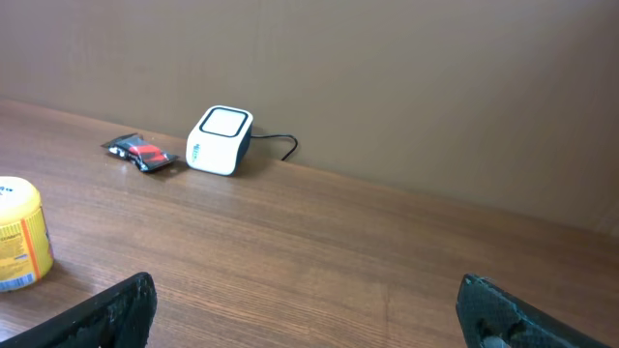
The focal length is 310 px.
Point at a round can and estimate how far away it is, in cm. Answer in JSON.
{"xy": [26, 256], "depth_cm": 27.8}
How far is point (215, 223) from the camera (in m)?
0.423
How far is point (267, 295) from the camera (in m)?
0.330
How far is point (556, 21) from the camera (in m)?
0.495
